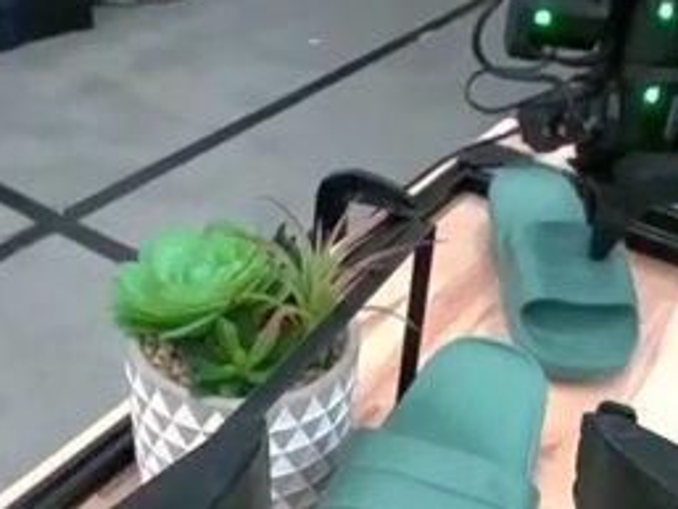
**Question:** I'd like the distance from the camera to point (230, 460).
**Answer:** Approx. 0.3 feet.

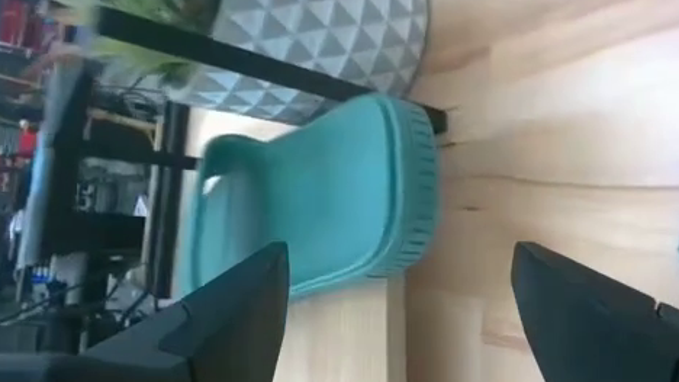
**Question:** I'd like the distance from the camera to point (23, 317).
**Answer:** Approx. 1.9 feet.

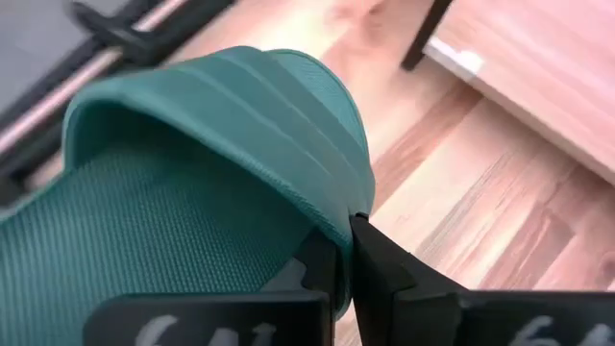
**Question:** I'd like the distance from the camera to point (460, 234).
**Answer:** Approx. 0.8 feet.

